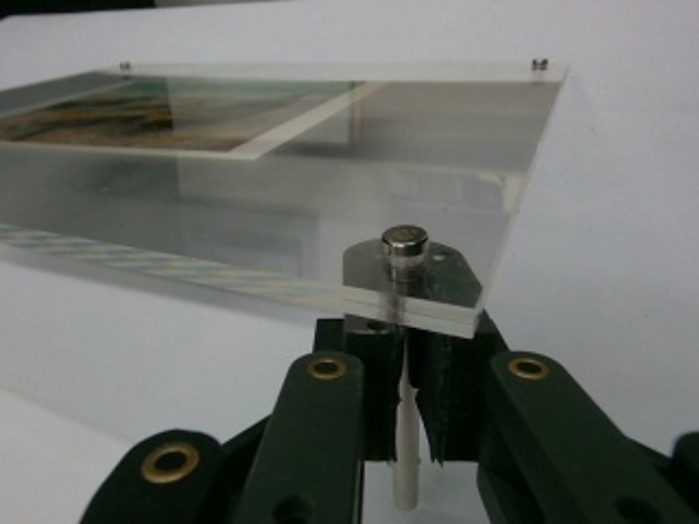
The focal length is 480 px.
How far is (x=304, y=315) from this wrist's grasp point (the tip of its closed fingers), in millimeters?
64

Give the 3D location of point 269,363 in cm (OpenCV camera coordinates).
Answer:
(-2.6, 3.3, 15.6)

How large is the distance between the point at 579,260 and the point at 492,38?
0.21 m

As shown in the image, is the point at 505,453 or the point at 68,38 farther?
the point at 68,38

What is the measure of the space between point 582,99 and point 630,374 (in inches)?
6.42

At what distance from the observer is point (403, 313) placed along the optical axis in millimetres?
76

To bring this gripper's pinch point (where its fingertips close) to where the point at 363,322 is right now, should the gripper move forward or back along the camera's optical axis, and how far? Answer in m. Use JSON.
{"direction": "back", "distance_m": 0.035}

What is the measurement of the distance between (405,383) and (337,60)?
292mm

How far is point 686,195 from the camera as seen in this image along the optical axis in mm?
179

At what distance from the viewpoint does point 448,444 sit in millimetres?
76

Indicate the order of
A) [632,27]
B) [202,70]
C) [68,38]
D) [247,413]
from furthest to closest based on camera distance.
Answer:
[68,38] → [202,70] → [632,27] → [247,413]

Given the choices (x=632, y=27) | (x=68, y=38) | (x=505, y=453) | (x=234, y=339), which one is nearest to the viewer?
(x=505, y=453)

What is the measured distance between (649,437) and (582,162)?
0.12 metres

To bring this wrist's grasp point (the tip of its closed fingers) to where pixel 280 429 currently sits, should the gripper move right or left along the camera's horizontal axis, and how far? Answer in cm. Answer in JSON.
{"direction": "left", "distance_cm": 1.9}

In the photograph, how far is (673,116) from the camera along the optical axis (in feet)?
0.71

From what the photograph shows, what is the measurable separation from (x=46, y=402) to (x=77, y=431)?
0.79 inches

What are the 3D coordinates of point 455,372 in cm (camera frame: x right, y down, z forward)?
(1.7, 1.7, 7.4)

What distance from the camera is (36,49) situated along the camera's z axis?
0.50m

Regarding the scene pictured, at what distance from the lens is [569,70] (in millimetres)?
263

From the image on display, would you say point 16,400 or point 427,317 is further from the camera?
point 16,400

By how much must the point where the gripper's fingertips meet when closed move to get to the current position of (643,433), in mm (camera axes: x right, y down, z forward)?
(65, 38, 8)

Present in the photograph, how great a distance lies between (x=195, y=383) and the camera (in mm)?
156

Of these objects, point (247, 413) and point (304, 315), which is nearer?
point (247, 413)

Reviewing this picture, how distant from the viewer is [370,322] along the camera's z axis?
0.254ft

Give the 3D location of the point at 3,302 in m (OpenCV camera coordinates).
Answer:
(-0.148, 0.017, 0.204)

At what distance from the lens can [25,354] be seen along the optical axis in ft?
0.59

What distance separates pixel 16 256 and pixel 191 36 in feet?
0.93
